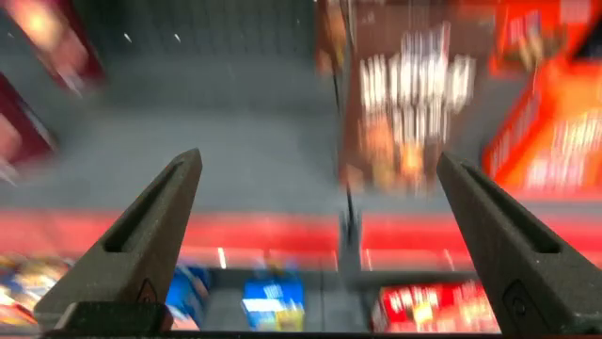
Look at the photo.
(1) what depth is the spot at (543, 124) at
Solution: Roughly 23.0 cm.
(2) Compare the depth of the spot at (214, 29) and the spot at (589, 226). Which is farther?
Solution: The spot at (214, 29), it's more distant.
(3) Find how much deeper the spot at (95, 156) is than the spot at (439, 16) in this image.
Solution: The spot at (95, 156) sits 15.2 cm further back.
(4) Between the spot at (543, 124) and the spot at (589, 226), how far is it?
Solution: About 10.9 cm apart.
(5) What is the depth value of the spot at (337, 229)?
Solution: About 27.0 cm from the camera.
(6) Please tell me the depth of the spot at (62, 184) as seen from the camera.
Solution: I'd say 30.4 cm.
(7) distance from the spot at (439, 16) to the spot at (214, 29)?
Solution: 38.2 cm
